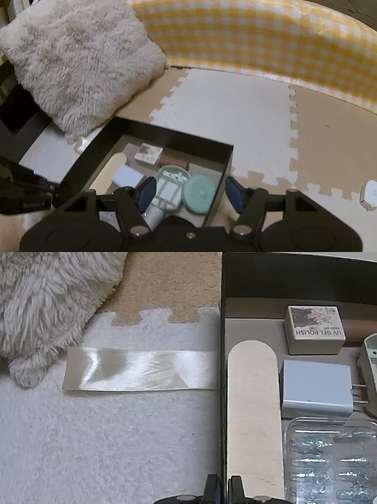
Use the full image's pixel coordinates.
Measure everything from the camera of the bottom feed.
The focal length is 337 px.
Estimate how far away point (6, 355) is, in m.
0.20
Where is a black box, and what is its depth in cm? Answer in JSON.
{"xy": [316, 269], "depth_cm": 20.9}
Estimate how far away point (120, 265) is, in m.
0.24
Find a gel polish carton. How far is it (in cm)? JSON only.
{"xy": [314, 335], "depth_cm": 22.6}
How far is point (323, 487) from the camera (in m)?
0.20
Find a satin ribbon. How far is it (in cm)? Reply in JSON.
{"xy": [141, 371], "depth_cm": 23.5}
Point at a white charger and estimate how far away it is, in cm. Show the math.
Pixel: (316, 389)
Edge pixels: (315, 361), (317, 417)
Span in the image = sqrt((317 - 315)**2 + (417 - 361)**2) = 56 px
Physical span ~ 3.6 cm
Distance = focal length * physical span / span in the image = 337 * 3.6 / 56 = 21.7 cm
